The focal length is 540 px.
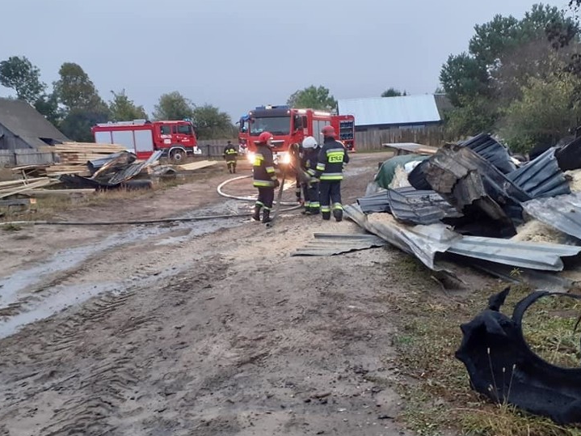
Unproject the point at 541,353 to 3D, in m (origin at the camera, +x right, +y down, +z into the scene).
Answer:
(1.77, 0.95, 3.78)

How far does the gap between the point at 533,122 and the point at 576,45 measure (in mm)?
7003

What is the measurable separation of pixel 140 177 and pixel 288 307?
48.2 feet

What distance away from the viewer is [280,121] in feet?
69.9

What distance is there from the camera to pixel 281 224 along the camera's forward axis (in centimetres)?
1013

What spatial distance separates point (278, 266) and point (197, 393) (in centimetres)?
301

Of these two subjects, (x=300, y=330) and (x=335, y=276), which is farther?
(x=335, y=276)

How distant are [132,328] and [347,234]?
3561 millimetres

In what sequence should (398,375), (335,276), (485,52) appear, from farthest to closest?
1. (485,52)
2. (335,276)
3. (398,375)

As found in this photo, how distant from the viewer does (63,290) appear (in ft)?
23.3

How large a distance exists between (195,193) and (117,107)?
47.0m

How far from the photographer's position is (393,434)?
289 cm

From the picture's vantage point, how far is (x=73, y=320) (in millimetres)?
5940

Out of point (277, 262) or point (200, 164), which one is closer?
point (277, 262)

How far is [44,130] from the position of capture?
155ft

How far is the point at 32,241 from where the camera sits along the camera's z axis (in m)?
9.99

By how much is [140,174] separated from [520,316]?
17.2m

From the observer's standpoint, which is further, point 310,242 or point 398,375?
point 310,242

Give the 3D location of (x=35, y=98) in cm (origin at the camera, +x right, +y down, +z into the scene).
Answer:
(-3025, -1416, 6334)

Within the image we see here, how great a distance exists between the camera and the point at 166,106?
54408 millimetres

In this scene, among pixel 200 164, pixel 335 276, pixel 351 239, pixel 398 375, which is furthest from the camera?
pixel 200 164

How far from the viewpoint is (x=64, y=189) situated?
15.8 m

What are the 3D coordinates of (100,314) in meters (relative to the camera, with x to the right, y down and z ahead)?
(-2.16, 1.09, 6.06)
